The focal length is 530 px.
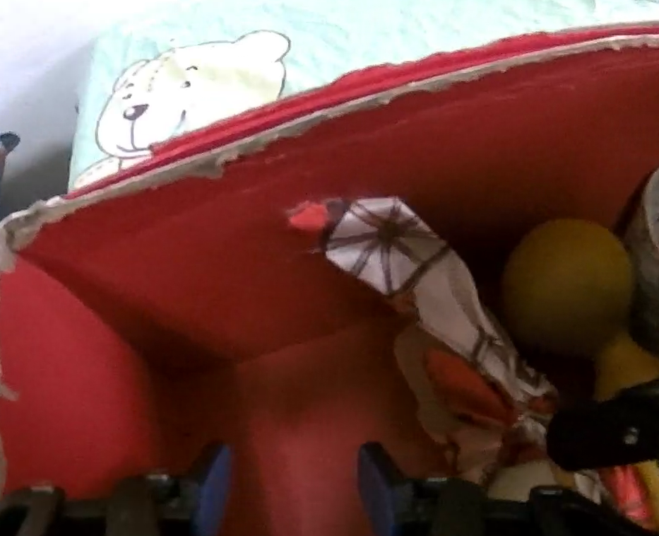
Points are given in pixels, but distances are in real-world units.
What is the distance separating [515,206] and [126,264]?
14.0cm

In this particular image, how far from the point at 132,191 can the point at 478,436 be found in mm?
139

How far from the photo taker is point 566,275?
0.591 feet

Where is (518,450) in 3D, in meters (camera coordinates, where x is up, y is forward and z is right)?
(-0.061, 0.164, 0.066)

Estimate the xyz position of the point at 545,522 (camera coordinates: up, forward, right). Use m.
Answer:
(-0.043, 0.077, 0.038)

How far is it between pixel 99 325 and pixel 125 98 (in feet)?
0.859

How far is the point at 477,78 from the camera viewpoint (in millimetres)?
134

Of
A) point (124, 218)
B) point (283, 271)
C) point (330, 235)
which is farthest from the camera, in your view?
point (283, 271)

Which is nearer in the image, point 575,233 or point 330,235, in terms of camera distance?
point 330,235

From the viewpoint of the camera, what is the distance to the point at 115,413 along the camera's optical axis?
160mm

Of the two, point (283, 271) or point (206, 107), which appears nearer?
point (283, 271)

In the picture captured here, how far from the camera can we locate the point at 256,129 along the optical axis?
0.134m

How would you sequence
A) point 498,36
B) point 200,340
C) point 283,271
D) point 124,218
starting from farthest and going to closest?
1. point 498,36
2. point 200,340
3. point 283,271
4. point 124,218

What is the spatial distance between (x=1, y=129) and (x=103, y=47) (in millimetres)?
172

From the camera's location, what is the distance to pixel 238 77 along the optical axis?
357 mm

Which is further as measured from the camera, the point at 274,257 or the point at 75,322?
the point at 274,257

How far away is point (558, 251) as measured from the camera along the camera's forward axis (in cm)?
18.5

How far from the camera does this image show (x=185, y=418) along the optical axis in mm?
223

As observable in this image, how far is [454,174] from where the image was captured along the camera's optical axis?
0.166m

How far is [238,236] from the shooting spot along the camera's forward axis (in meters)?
0.163

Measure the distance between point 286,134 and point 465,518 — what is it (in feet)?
0.326

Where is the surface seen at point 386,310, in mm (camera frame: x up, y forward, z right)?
(-19, 234, 25)

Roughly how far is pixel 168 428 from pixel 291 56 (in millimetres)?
273
